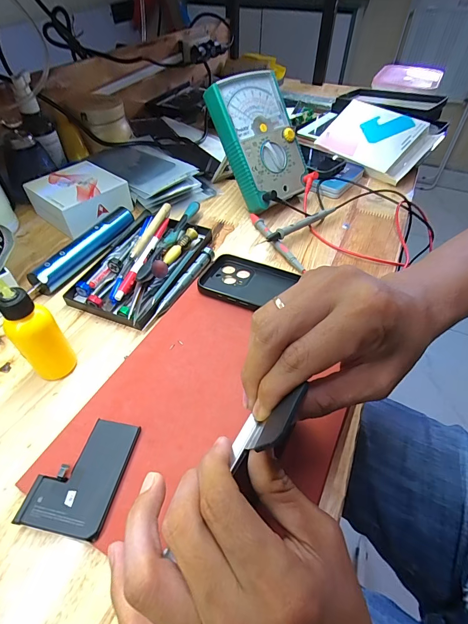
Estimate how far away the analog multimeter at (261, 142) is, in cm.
45.8
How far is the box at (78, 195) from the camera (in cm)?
47.1
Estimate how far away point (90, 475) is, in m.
0.24
